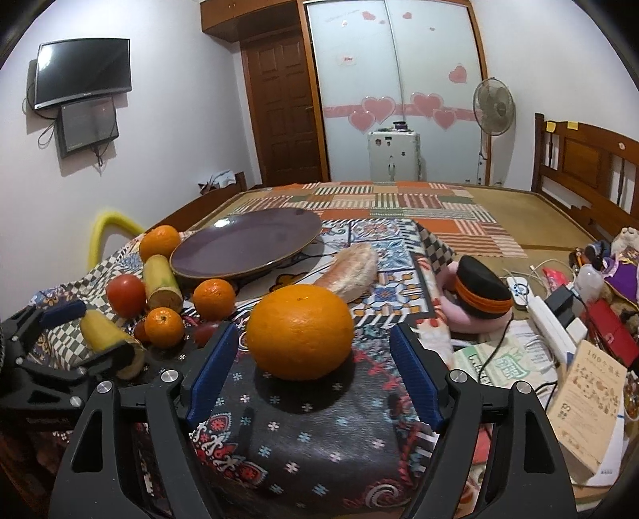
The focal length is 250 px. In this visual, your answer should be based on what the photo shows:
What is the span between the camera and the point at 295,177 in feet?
9.209

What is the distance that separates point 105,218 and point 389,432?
155.4 cm

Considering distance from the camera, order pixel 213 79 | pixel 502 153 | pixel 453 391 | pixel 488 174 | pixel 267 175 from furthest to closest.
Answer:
pixel 267 175
pixel 213 79
pixel 488 174
pixel 502 153
pixel 453 391

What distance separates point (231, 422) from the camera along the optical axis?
0.116 m

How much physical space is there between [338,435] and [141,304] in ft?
0.731

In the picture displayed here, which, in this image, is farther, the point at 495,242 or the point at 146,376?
the point at 495,242

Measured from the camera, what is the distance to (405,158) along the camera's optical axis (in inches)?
60.60

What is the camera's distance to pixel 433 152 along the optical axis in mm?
1772

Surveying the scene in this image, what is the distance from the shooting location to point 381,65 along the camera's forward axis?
1.485 metres

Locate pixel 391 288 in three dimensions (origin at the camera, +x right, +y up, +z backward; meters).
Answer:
(0.070, -0.020, -0.209)

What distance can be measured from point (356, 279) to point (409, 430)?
0.123 meters

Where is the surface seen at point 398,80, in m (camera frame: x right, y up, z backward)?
(0.712, 1.517, -1.522)

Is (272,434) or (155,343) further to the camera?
(155,343)

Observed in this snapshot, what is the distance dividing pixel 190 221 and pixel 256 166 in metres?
2.074

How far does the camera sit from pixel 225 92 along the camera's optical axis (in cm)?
207.4

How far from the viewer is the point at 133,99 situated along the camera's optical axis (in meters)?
1.041

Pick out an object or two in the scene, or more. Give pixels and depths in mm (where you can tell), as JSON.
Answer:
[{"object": "large orange", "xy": [300, 337], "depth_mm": 118}, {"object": "wrapped pinkish pomelo wedge", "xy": [352, 276], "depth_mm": 197}, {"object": "power strip", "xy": [553, 323]}, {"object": "booklet", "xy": [587, 403]}]

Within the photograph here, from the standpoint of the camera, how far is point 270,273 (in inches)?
10.11
